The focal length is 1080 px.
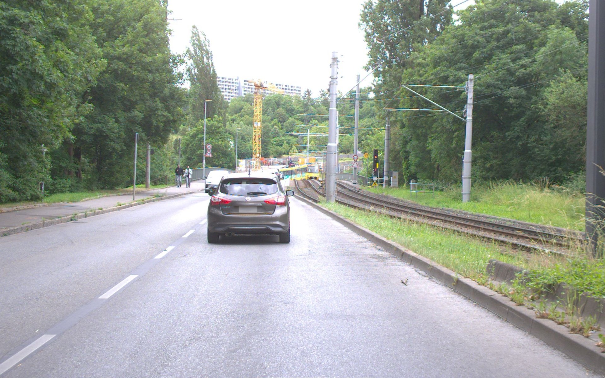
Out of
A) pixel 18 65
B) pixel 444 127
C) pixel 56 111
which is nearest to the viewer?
pixel 18 65

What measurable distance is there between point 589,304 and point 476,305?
280 cm

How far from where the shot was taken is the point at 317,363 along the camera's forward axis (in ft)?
29.9

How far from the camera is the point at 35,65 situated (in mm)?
28144

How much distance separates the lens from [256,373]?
842 cm

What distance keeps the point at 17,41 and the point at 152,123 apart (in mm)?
37843

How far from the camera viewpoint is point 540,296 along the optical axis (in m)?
11.8

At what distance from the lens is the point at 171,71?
59.1 meters

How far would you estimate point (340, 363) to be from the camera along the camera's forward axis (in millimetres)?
8924

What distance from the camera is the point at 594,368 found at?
855 centimetres

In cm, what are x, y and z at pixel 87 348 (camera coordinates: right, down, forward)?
(-188, 144, 954)

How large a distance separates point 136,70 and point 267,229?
34.6 meters

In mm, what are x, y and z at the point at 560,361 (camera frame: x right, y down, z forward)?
(2155, 1456, 8951)

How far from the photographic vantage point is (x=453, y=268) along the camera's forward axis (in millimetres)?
16183

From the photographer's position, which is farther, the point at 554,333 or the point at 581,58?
the point at 581,58

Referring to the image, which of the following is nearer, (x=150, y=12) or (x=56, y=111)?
(x=56, y=111)

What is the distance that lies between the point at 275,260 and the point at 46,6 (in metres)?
10.3

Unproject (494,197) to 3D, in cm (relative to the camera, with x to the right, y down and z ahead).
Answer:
(1034, 68, 5742)

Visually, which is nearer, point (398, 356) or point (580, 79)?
point (398, 356)

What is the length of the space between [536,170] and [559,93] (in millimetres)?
6750

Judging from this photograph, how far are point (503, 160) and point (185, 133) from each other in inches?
931

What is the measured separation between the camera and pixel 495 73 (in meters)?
60.6

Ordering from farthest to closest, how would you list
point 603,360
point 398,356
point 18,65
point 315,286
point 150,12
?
point 150,12 > point 18,65 > point 315,286 > point 398,356 > point 603,360
